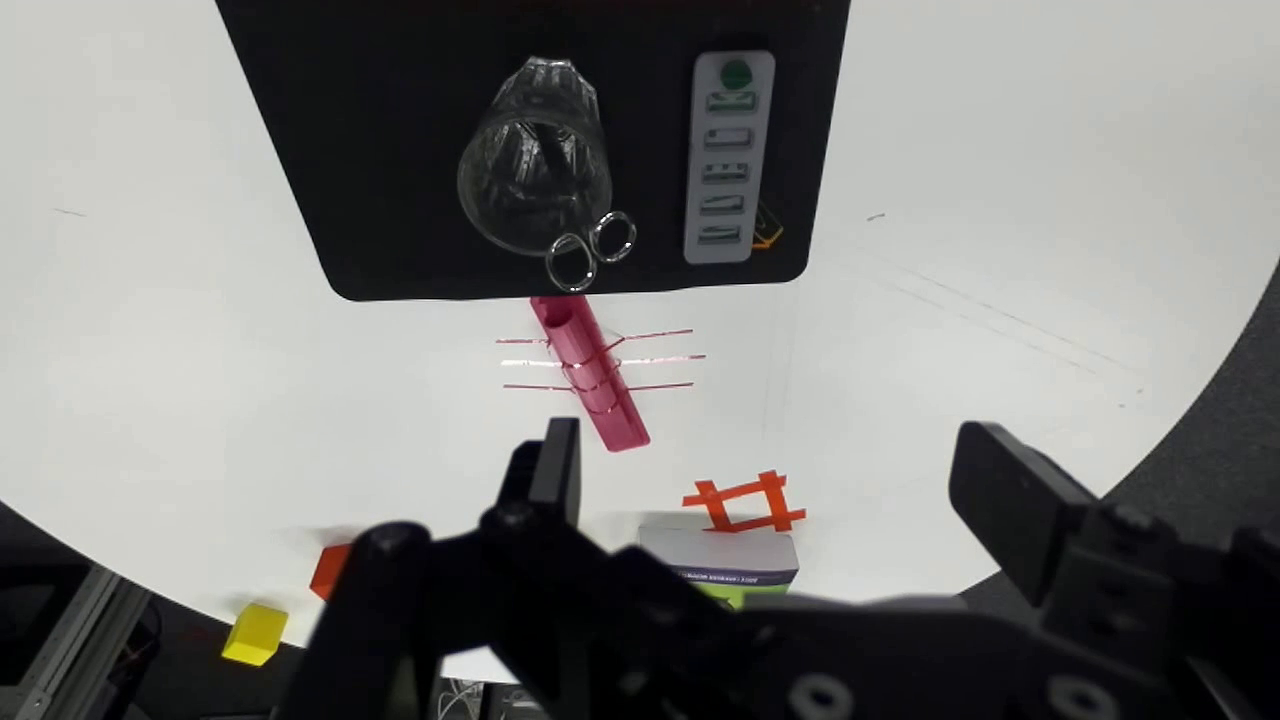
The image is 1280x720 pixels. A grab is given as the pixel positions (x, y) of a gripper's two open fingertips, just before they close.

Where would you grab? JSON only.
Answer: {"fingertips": [[553, 384], [636, 369]]}

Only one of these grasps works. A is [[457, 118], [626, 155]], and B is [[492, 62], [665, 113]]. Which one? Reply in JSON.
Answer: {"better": "A", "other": "slips"}

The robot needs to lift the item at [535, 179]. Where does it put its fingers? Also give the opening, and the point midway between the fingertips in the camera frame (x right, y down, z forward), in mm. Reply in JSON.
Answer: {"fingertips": [[458, 138], [621, 171]], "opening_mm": 90, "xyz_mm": [-48, -112, 378]}

